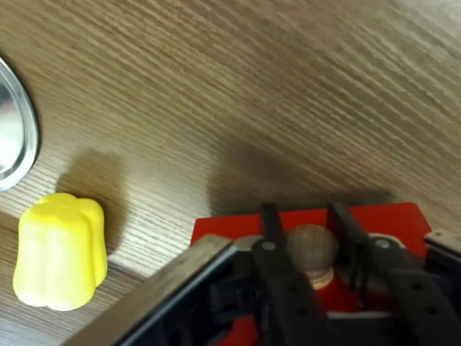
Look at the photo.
<question>In this image, is the yellow pepper narrower than 1.9 centimeters?</question>
<answer>no</answer>
<question>What's the range from the camera to the round wooden knob at (311, 238)?</question>
<answer>approximately 16 centimeters</answer>
